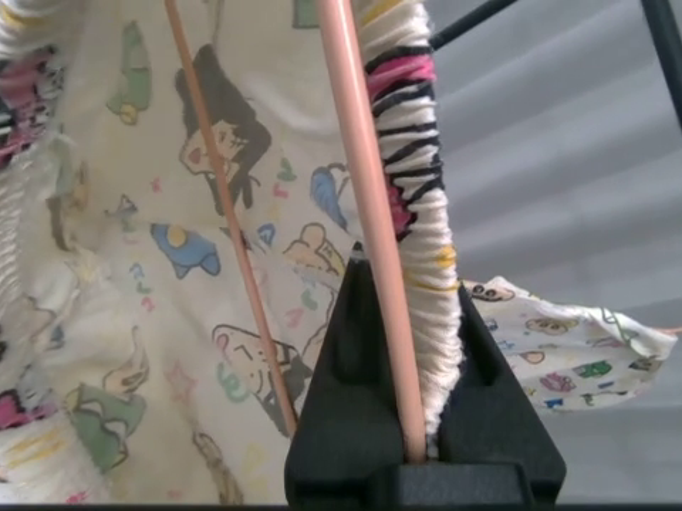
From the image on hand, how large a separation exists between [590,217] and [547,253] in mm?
132

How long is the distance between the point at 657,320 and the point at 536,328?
0.558m

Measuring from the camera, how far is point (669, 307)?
0.952 meters

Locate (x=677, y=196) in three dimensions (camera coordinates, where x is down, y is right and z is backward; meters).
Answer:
(-0.127, 0.724, -0.956)

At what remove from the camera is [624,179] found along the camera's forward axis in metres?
1.031

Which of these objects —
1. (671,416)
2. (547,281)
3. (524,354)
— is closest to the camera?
(524,354)

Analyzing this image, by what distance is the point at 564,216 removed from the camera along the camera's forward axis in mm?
1123

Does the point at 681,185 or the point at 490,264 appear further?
the point at 490,264

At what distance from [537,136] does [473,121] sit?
19.8cm

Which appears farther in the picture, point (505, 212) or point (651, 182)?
point (505, 212)

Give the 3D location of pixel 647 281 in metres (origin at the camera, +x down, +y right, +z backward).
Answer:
(0.058, 0.678, -0.987)

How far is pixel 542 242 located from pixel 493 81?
1.537 feet

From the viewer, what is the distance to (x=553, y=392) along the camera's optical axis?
699mm

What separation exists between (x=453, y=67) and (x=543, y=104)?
30.7 centimetres

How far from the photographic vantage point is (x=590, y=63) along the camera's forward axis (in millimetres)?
1090

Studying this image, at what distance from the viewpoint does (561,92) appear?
1135 mm

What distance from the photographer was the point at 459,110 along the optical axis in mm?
1333

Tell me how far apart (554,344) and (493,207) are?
703 mm

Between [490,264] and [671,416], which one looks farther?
[490,264]

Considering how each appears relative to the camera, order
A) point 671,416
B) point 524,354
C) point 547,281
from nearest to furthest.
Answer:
1. point 524,354
2. point 671,416
3. point 547,281

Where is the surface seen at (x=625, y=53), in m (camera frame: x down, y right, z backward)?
(-0.473, 0.666, -1.040)

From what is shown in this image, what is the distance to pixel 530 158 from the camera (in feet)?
3.899

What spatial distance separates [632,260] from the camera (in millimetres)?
1011
